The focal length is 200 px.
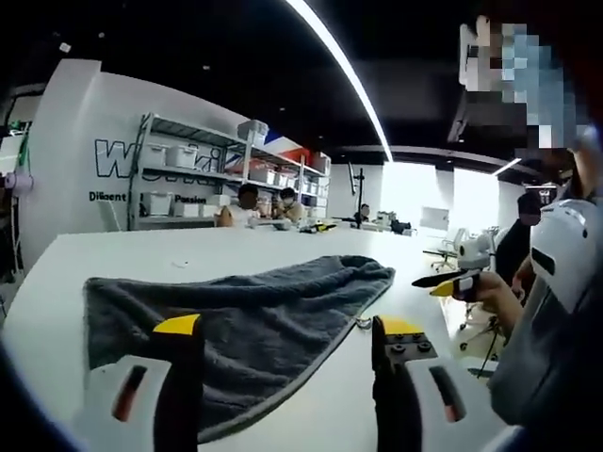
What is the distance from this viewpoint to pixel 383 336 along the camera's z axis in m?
0.082

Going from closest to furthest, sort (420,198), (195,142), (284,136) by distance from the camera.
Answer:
(195,142) → (284,136) → (420,198)

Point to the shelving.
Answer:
[188, 174]

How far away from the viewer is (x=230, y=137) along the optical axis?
2.436 meters

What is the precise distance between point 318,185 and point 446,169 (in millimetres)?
4072

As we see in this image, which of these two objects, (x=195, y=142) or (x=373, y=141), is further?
(x=373, y=141)

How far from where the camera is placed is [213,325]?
0.703 ft

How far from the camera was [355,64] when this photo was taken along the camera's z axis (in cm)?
187.9

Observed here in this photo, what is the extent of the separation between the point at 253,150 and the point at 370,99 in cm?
220.1

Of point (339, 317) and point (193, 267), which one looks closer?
point (339, 317)

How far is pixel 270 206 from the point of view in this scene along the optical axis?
3.277m

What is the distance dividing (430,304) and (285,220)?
1.189 meters

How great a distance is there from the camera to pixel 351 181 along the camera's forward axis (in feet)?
7.375

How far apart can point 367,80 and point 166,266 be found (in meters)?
3.208

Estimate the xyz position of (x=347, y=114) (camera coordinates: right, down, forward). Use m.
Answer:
(1.000, -2.203, 3.339)

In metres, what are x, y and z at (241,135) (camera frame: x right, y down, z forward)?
(-0.869, -1.481, 2.869)

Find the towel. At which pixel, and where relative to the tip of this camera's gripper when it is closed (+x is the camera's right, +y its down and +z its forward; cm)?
[253, 330], offset (-5.0, 7.8, 9.6)

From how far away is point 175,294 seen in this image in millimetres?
247

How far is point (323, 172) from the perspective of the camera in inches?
211.06
